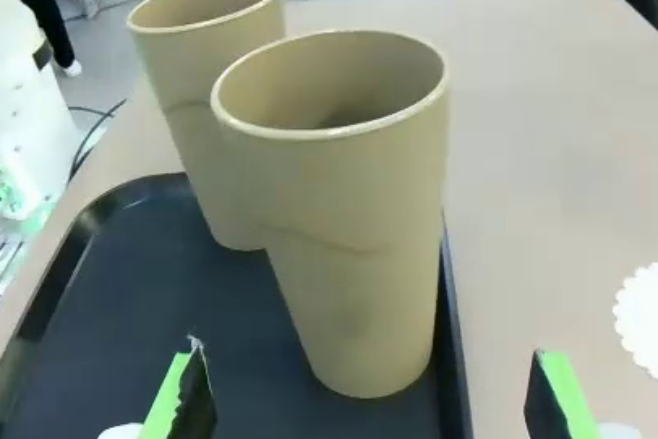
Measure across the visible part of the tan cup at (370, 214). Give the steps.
Physical size ≈ 7.1 cm
Edge pixels: (252, 214), (441, 214)
Apparent size = 441 − 252 = 189 px
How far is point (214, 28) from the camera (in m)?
0.266
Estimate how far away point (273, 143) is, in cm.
17.6
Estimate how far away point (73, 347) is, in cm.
31.9
